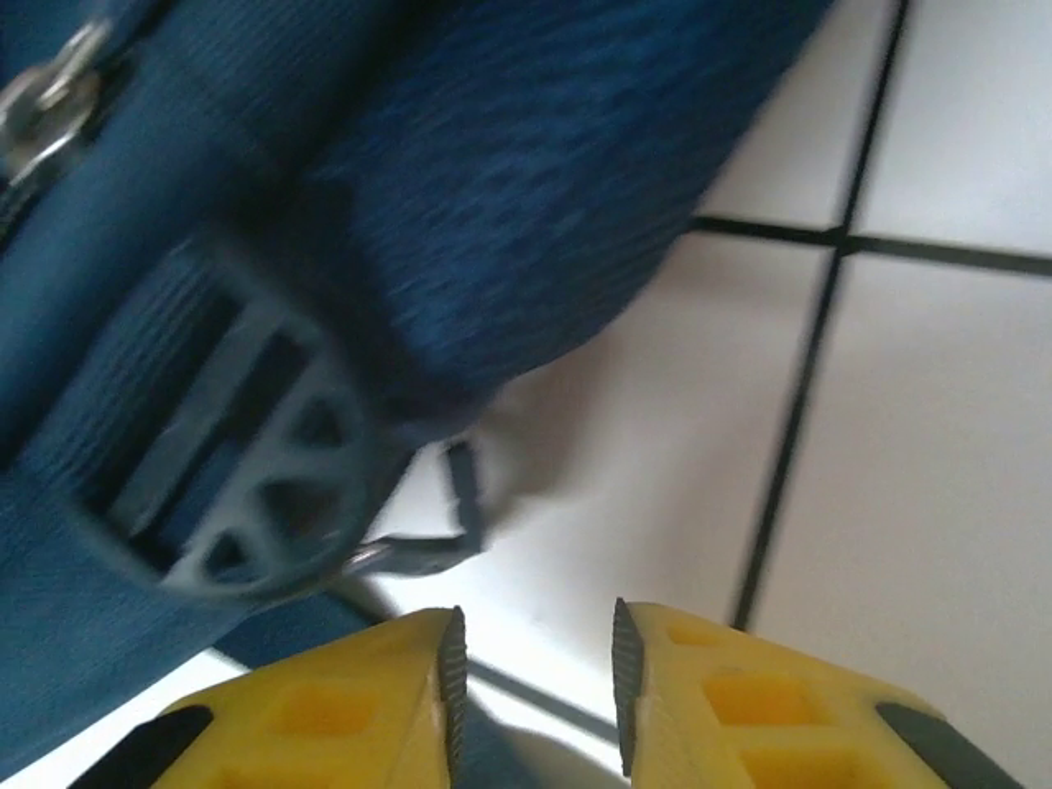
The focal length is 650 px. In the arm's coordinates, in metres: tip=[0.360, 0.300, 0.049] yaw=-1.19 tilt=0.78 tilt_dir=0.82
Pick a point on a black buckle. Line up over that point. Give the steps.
Black buckle: at (283, 526)
Spot straight below the gripper: (611, 616)
Gap right in the image ~ -0.011 m
Gap up in the image ~ 0.015 m
Image right, in the arm's axes = (cos(yaw), sin(yaw)) = (cos(-1.19), sin(-1.19)) = (0.372, -0.928)
Image up, in the arm's axes = (-sin(yaw), cos(yaw)) = (0.928, 0.372)
Move = gap right * image right + gap up * image up = -0.011 * (0.372, -0.928) + 0.015 * (0.928, 0.372) = (0.010, 0.016) m
New position = tip + move = (0.360, 0.300) + (0.010, 0.016) = (0.370, 0.316) m
Length of the move = sqrt(0.010**2 + 0.016**2) = 0.019 m
Already lined up (within 0.02 m)? 0.019 < 0.02, so yes
